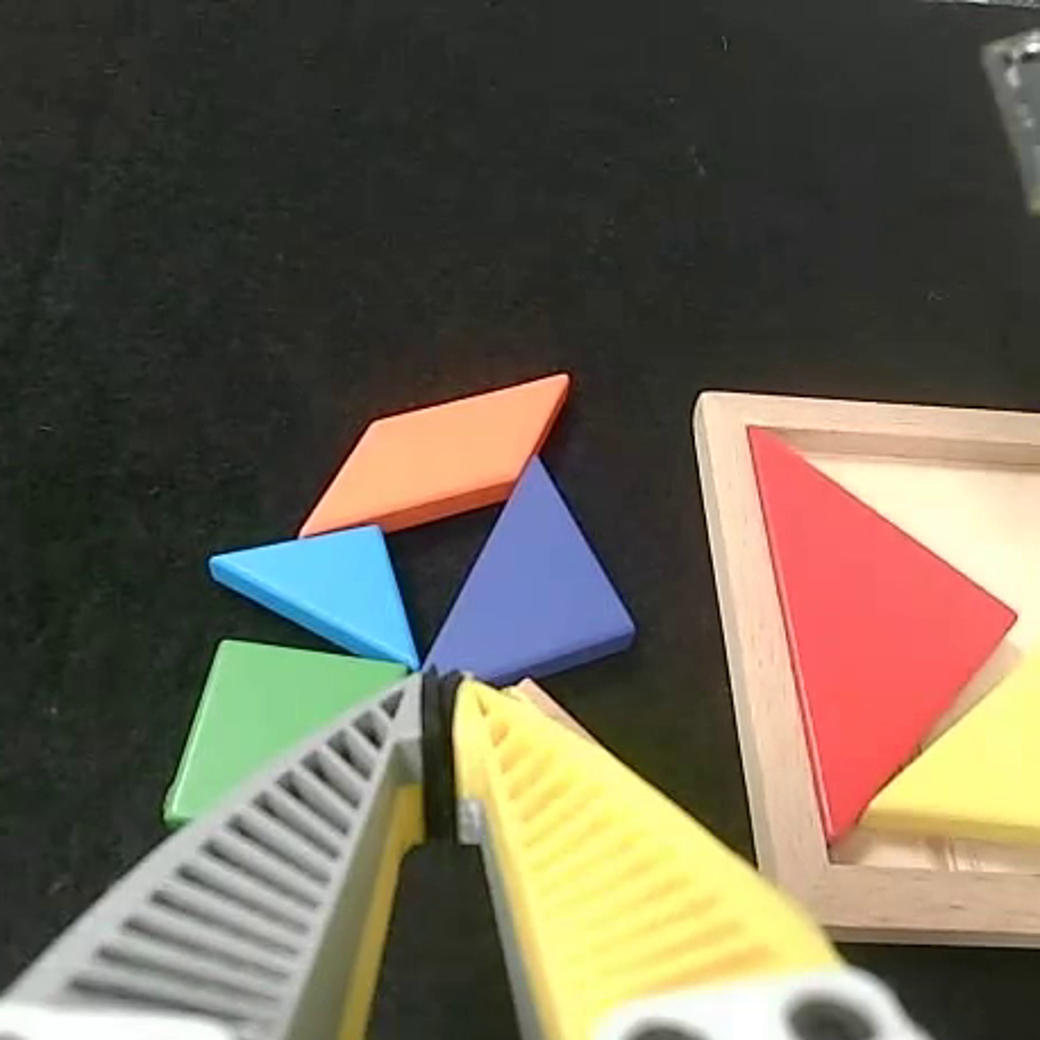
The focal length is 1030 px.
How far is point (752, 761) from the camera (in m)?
0.183
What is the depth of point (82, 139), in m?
0.271
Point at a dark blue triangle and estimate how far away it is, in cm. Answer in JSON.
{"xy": [534, 596], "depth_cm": 19.5}
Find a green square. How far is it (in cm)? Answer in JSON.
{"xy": [257, 714], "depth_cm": 17.5}
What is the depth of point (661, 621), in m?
0.203
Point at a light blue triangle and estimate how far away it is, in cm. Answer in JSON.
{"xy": [332, 596], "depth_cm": 19.0}
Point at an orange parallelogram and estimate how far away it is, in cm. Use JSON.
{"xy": [446, 453], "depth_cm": 21.3}
